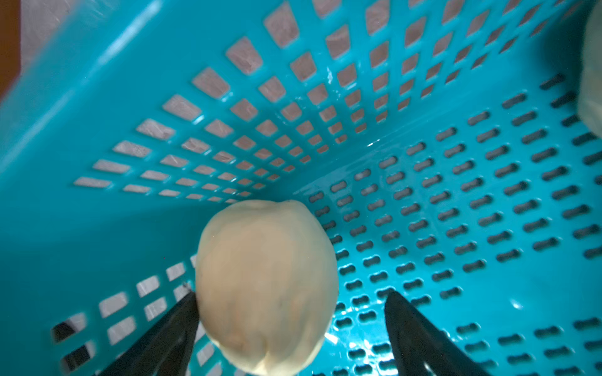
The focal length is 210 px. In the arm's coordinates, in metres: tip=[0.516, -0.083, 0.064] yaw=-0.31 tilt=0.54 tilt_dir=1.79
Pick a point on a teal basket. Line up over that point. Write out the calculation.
Teal basket: pixel (393, 112)
Where the gripper would land: (294, 303)
Error right in the picture ≈ 0.045 m
Error up in the picture ≈ 0.084 m
Picture right, in the arm's axes = (cos(yaw), sin(yaw)) = (cos(-0.31), sin(-0.31)) = (0.952, -0.305)
Picture up, in the arm's axes = (-sin(yaw), cos(yaw)) = (0.305, 0.952)
Move = error right × picture right + error up × picture up = 0.045 × (0.952, -0.305) + 0.084 × (0.305, 0.952) = (0.068, 0.066) m
Target = tip + move = (0.516, -0.083) + (0.068, 0.066) = (0.584, -0.017) m
Length of the move = √(0.068² + 0.066²) = 0.095 m
Lined up already (within 0.02 m)? 0.095 ≥ 0.02, so no
